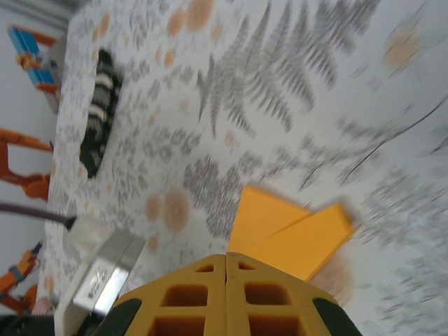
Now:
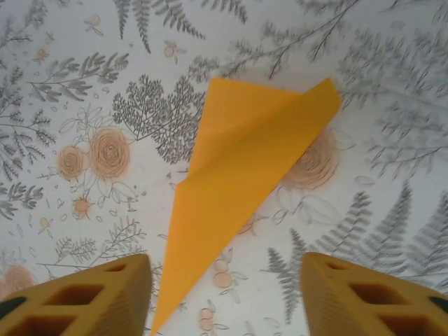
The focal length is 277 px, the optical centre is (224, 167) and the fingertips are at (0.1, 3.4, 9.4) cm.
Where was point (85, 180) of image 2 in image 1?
[158, 224]
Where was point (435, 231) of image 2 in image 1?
out of view
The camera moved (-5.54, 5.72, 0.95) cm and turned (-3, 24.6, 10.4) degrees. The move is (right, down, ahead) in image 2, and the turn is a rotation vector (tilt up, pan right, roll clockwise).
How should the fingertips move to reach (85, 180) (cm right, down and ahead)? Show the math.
Same point in image 1: (158, 224)
Lens distortion: small
With the camera's turn undone = (158, 224) rotated by (3, -24.6, -10.4) degrees = (24, 245)
Shift in y = 245 - 180 = 65 px
Pixels from centre = 245 - 167 = 78 px
Depth = (focal length × move down - pixels from centre × move ahead) / shift = (277 × 5.72 - 78 × 0.95) / 65 = (1584.44 - 74.1) / 65 = 1510.34 / 65 = 23.2 cm
Right of the camera ≈ -11.8 cm
Down from the camera ≈ 1.1 cm
Offset = (right, down, depth) - fingertips = (-11.8, 1.1, 23.2) - (0.1, 3.4, 9.4) = (-11.9, -2.3, 13.8) cm
If I closed now, would that point be between the fingertips? no
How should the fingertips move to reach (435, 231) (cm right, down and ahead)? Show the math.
Same point in image 1: out of view, so can't triangulate
Estimated depth ≈ 14.3 cm
Right of the camera ≈ 11.1 cm
Down from the camera ≈ 3.3 cm
Offset = (right, down, depth) - fingertips = (11.1, 3.3, 14.3) - (0.1, 3.4, 9.4) = (11.0, -0.1, 4.9) cm
If I closed now, would that point be between the fingertips? no
